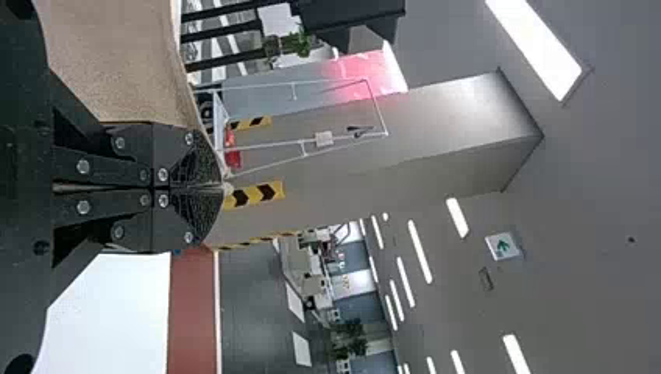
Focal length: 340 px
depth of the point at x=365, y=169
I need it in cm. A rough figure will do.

236 centimetres

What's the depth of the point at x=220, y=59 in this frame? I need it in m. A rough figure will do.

2.30 metres

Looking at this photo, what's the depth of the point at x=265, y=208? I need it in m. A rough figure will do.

2.49 metres

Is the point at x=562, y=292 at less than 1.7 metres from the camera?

no

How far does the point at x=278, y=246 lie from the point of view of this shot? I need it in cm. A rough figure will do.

665 centimetres

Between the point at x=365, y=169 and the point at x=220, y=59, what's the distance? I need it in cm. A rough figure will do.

124 centimetres

